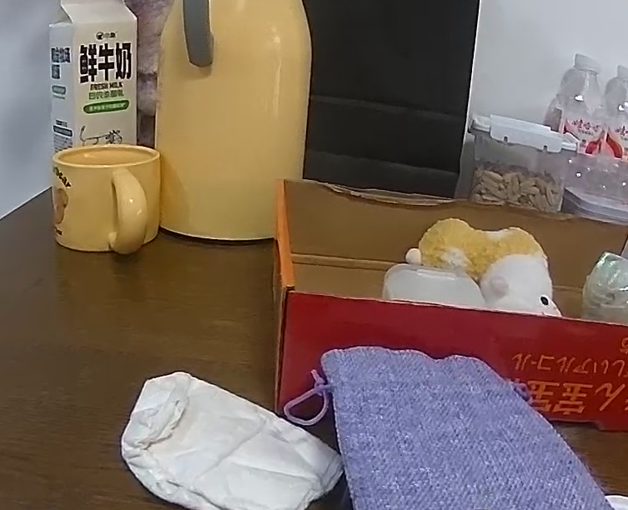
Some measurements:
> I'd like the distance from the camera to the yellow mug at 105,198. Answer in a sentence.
Looking through the camera, the yellow mug at 105,198 is about 19.1 inches away.
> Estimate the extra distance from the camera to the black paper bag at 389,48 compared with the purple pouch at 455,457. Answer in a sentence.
Depth-wise, the black paper bag at 389,48 exceeds the purple pouch at 455,457 by 16.1 inches.
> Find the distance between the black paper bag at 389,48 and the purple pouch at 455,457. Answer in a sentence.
The estimated distance from the purple pouch at 455,457 to the black paper bag at 389,48 is 19.8 inches.
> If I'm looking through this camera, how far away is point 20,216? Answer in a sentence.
The distance between the lens and point 20,216 is 23.0 inches.
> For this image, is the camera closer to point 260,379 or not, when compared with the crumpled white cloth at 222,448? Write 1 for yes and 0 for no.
0
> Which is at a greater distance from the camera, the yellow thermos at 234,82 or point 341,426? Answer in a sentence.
Checking the yellow thermos at 234,82 against point 341,426, the farther from the camera turns out to be the yellow thermos at 234,82.
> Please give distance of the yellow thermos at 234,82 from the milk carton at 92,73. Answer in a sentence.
Measured point to point, the yellow thermos at 234,82 and the milk carton at 92,73 are 6.8 inches apart.
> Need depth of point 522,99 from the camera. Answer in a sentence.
Measured from the camera, point 522,99 is 29.3 inches away.
